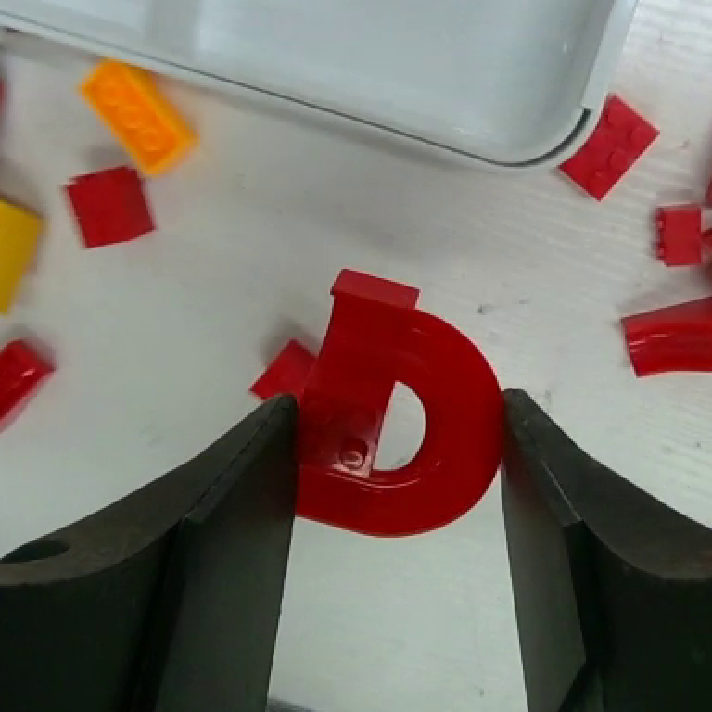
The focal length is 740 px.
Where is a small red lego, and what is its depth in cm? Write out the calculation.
Pixel: (622, 136)
Edges: (577, 185), (636, 113)
Apparent size = √((636 − 577)² + (185 − 113)²) = 93 px
Actual size ≈ 2.4 cm
Depth = focal length × actual size / apparent size = 740 × 2.4 / 93 = 19.1 cm
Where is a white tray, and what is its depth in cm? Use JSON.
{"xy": [442, 6], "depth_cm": 19.1}
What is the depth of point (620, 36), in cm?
15.3
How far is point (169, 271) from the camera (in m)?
0.23
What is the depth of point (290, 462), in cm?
13.4
